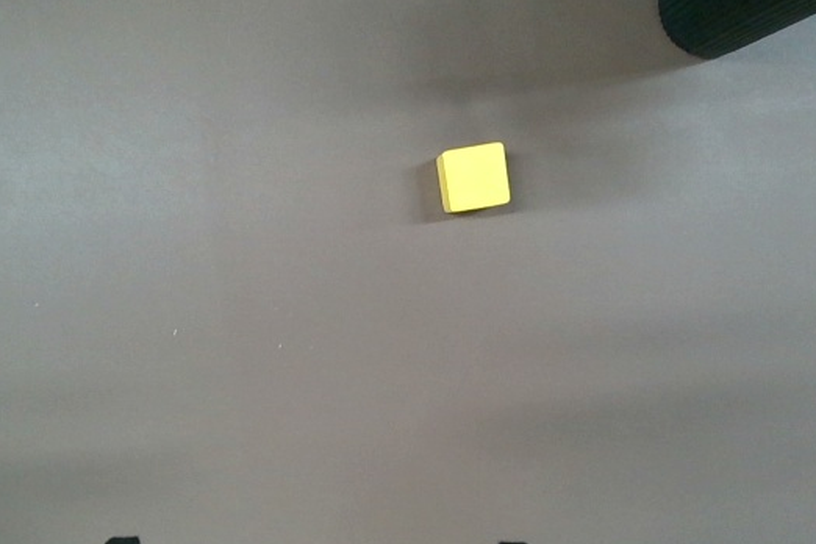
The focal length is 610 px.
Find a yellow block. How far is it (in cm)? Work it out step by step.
Pixel: (471, 171)
Edges: (441, 183), (507, 172)
Apparent size = √((507 - 441)² + (183 - 172)²) = 67 px
True size ≈ 5.4 cm
Distance from the camera = focal length · true size / apparent size = 610 · 5.4 / 67 = 49.2 cm
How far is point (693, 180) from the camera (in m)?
0.537
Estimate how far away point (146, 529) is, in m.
0.604
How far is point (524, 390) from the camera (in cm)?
57.4
